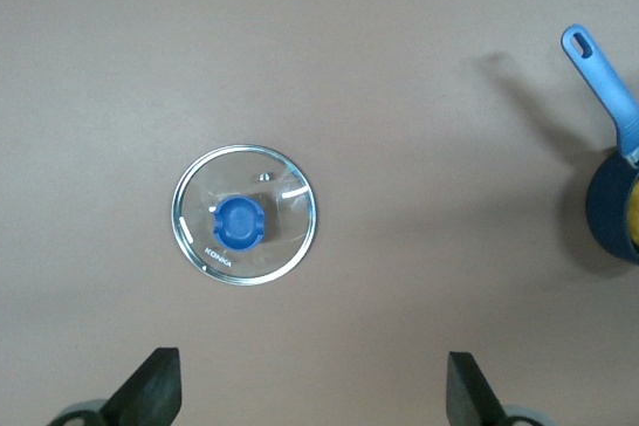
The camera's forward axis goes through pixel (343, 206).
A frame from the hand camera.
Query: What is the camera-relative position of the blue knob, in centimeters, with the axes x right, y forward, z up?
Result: (-11.4, 49.9, -1.0)
